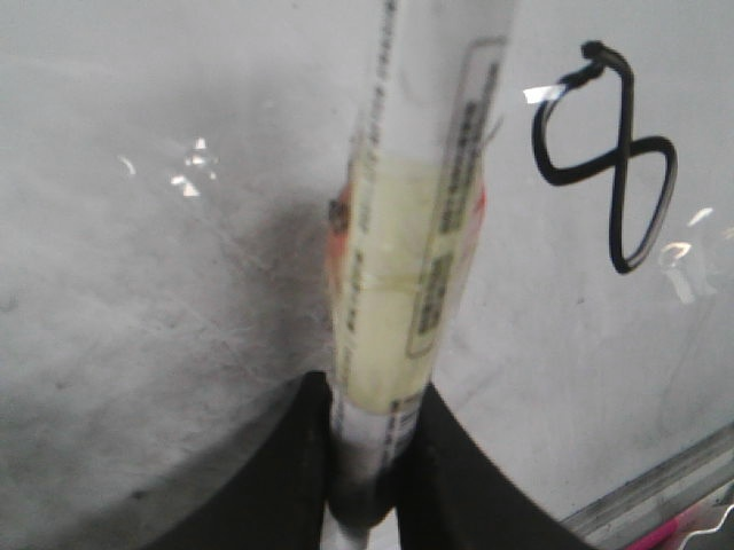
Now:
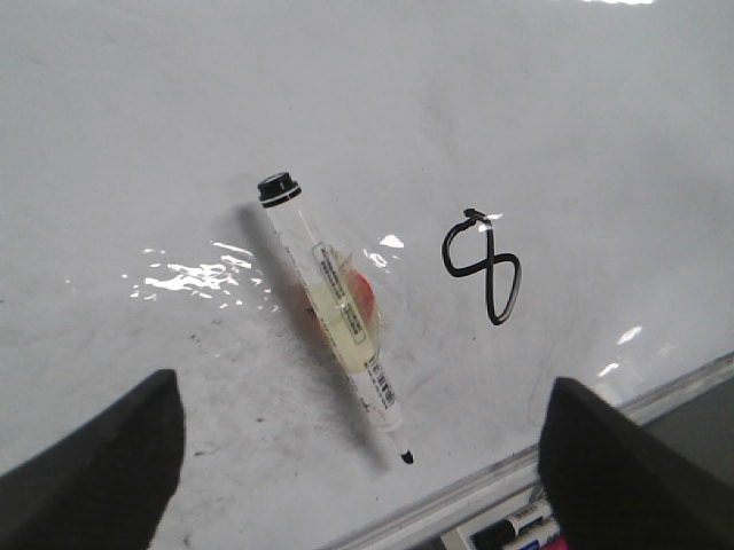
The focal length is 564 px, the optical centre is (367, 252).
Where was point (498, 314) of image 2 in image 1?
[628, 254]
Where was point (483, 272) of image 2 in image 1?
[608, 174]
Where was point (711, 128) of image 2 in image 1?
out of view
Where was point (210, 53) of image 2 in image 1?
out of view
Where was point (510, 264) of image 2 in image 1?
[660, 156]
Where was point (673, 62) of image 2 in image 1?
out of view
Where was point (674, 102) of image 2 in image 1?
out of view
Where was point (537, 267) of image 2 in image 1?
[705, 164]
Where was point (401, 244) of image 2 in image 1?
hidden
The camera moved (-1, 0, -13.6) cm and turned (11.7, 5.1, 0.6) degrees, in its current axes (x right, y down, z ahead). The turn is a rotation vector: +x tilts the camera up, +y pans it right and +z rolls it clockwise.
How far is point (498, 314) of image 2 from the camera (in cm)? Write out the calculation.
Same point in image 1: (628, 254)
Lens distortion: small
With the camera's turn undone = (628, 254) rotated by (-11.7, -5.1, -0.6) degrees = (575, 366)
Parallax in x = 575 - 498 = 77 px
Pixels from centre = 575 - 367 = 208 px
Depth = (focal length · move right - pixels from centre · move ahead) / parallax = (564 · (-1) - 208 · (-13.6)) / 77 = (-564 - (-2828.8)) / 77 = 2264.8 / 77 = 29.4 cm
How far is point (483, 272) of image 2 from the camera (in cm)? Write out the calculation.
Same point in image 1: (608, 174)
Lens distortion: small
With the camera's turn undone = (608, 174) rotated by (-11.7, -5.1, -0.6) degrees = (549, 288)
Parallax in x = 549 - 483 = 66 px
Pixels from centre = 549 - 367 = 182 px
Depth = (focal length · move right - pixels from centre · move ahead) / parallax = (564 · (-1) - 182 · (-13.6)) / 66 = (-564 - (-2475.2)) / 66 = 1911.2 / 66 = 29.0 cm
